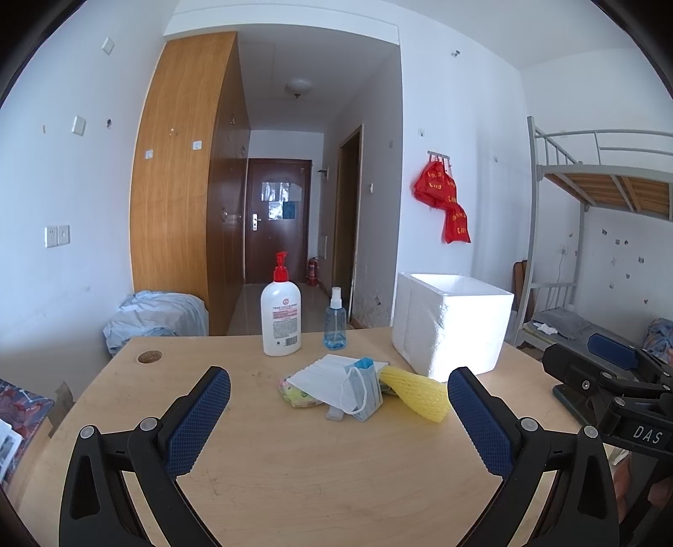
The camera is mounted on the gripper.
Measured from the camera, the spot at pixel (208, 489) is 18.8 cm away.
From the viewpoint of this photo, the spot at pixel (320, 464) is 24.7 cm away.
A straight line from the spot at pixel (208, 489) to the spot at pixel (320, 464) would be 13.0 cm long.
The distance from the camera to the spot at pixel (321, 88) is 218.0 cm.
